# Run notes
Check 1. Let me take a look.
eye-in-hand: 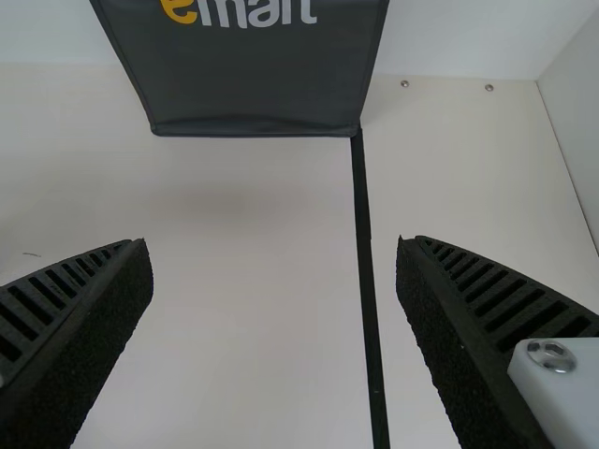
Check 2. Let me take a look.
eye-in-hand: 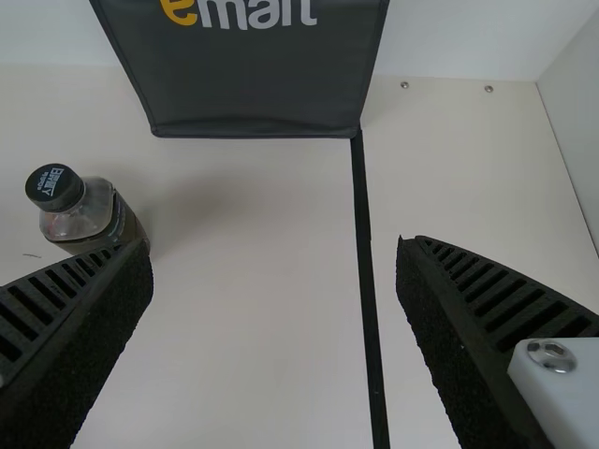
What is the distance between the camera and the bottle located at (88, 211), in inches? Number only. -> 12.9
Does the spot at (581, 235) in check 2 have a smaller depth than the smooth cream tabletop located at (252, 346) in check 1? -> No.
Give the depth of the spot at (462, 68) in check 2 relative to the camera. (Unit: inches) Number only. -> 23.2
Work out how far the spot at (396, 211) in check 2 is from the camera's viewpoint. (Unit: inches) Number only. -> 19.4
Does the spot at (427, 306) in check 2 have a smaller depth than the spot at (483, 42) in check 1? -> Yes.
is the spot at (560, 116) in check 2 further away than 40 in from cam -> No.
